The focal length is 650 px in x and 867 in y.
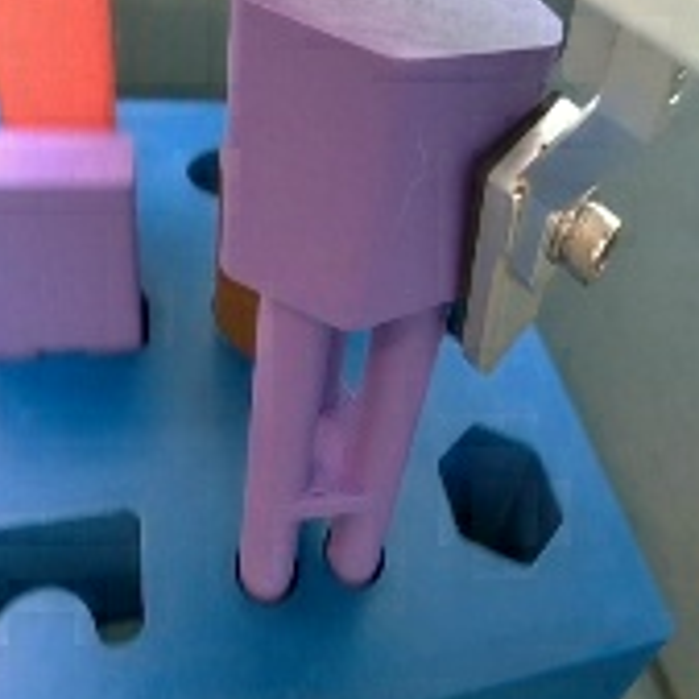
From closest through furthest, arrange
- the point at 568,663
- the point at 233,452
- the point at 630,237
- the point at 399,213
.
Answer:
the point at 399,213
the point at 568,663
the point at 233,452
the point at 630,237

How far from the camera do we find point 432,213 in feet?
0.403

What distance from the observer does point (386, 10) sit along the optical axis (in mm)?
112

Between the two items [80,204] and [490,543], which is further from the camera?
[490,543]

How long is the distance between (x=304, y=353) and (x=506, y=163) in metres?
0.053

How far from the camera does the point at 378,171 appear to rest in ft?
0.365

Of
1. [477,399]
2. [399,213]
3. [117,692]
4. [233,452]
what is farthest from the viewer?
[477,399]

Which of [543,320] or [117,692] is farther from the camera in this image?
[543,320]

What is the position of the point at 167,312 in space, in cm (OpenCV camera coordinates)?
(-6.6, -1.0, 23.7)

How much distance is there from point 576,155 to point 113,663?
0.472 ft

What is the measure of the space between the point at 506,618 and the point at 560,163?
0.119 m

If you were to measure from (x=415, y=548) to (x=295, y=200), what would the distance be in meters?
0.110

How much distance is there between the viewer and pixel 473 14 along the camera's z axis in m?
0.119

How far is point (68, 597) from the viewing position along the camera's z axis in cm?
17.4

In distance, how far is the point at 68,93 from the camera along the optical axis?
23.4 centimetres

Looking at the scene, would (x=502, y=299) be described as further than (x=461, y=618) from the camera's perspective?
No

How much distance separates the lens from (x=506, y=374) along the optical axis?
0.819 feet

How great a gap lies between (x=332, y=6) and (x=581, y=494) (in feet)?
0.538

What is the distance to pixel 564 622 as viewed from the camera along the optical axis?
0.195 meters

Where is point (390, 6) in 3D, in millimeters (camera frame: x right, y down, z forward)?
(7, -46, 114)

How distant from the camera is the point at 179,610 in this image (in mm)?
178

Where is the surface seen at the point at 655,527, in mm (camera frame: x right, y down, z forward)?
(126, 55, 261)

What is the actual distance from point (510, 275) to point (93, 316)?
14.4 centimetres
